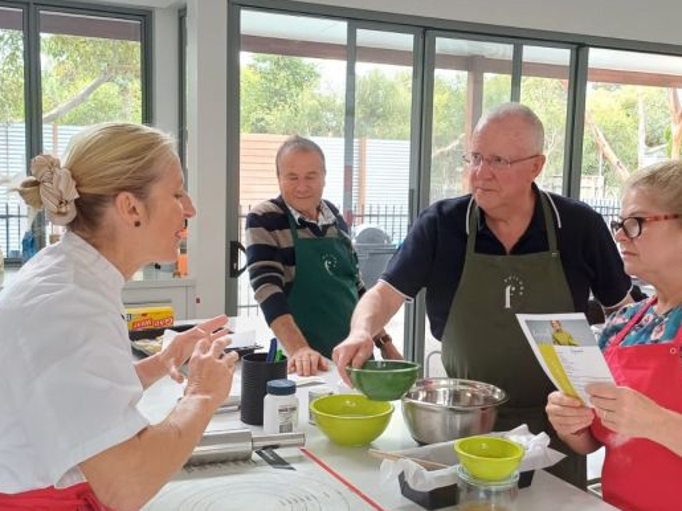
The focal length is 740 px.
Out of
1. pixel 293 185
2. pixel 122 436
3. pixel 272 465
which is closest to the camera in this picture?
pixel 122 436

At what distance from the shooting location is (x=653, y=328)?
4.99ft

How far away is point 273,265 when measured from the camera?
8.90 feet

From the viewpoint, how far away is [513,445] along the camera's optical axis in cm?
143

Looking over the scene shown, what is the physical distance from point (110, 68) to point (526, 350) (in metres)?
3.32

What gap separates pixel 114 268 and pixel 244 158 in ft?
9.39

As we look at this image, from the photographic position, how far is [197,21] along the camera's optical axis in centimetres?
379

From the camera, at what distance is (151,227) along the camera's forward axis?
133 centimetres

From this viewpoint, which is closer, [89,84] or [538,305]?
[538,305]

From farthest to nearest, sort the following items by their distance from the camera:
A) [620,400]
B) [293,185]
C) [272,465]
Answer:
1. [293,185]
2. [272,465]
3. [620,400]

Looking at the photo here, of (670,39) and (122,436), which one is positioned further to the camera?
(670,39)

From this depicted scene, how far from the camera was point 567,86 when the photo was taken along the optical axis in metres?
5.02

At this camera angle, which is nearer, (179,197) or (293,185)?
(179,197)

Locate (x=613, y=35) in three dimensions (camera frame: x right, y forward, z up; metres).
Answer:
(1.84, 4.98, 1.49)

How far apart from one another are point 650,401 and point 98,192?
3.38 ft

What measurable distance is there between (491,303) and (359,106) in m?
2.53

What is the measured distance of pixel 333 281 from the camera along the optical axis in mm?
2791

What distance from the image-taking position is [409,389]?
178cm

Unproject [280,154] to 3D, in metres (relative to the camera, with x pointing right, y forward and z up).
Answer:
(-0.23, 2.83, 0.39)

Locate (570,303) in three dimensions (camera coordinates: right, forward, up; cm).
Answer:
(65, 209, -14)

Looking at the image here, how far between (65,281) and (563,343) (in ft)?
2.79

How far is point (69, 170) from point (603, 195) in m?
4.65

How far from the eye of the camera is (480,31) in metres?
4.55
